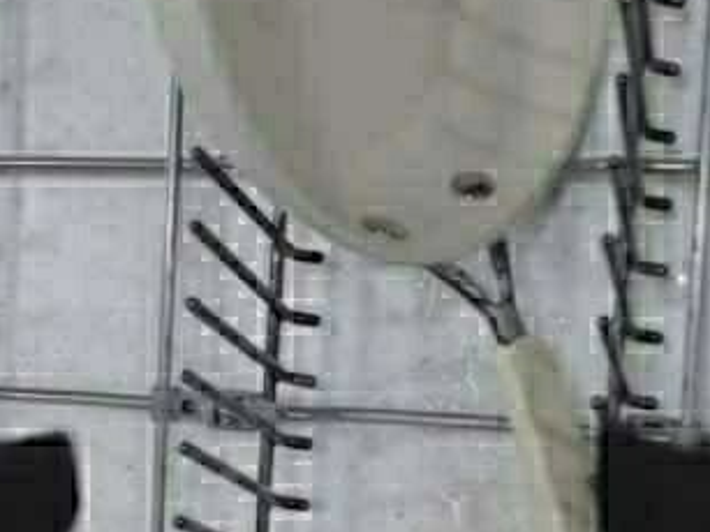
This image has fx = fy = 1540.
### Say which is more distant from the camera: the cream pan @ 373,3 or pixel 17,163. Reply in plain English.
As for the cream pan @ 373,3 and pixel 17,163, the farther away is pixel 17,163.

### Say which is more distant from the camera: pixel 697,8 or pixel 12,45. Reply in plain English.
As for pixel 697,8 and pixel 12,45, the farther away is pixel 12,45.

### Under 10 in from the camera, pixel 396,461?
No

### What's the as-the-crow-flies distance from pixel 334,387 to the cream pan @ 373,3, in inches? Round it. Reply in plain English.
Pixel 334,387 and the cream pan @ 373,3 are 4 in apart.

